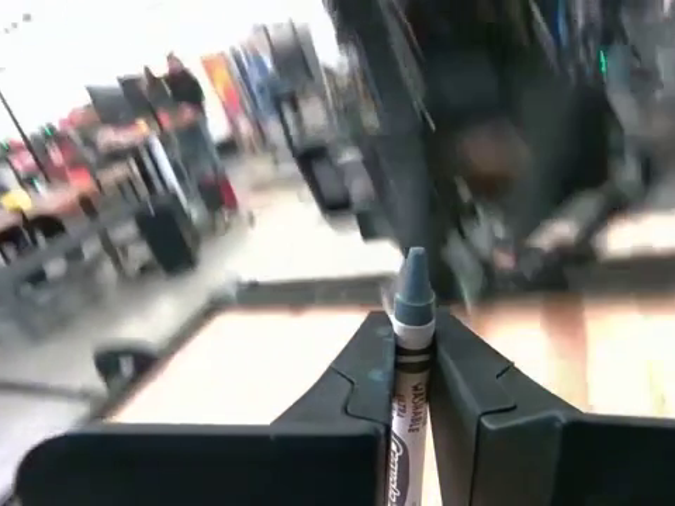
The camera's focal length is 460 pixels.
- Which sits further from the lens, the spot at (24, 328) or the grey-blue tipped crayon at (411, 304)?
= spot at (24, 328)
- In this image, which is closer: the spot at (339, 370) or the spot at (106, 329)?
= spot at (339, 370)
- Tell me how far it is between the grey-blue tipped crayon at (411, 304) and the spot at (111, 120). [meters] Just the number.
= 4.78
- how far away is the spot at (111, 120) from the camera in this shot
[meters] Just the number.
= 4.23
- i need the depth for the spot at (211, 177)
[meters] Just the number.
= 4.74
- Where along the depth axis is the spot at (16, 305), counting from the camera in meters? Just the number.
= 3.36
